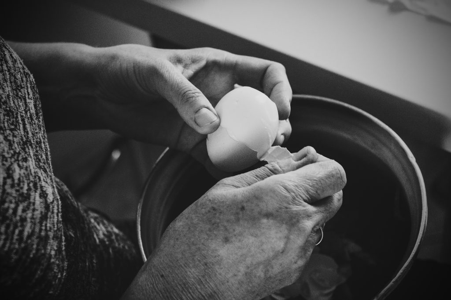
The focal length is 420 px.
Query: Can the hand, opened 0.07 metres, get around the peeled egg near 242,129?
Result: yes
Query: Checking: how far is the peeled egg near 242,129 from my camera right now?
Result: I'd say 25.6 centimetres.
